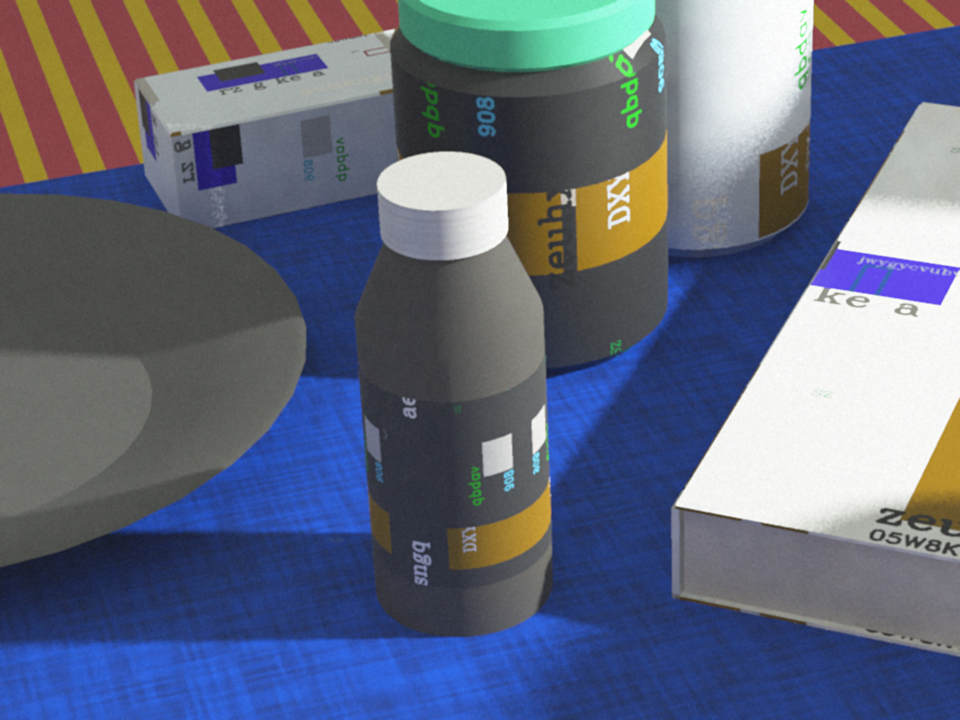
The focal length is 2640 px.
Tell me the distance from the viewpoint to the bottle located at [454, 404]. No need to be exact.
622 mm

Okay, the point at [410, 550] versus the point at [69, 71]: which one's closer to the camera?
the point at [410, 550]

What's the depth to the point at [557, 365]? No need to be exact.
754 mm

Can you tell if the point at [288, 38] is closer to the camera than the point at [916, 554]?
no

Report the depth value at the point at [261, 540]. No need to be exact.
697 mm

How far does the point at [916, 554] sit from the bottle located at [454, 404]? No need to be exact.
116 mm

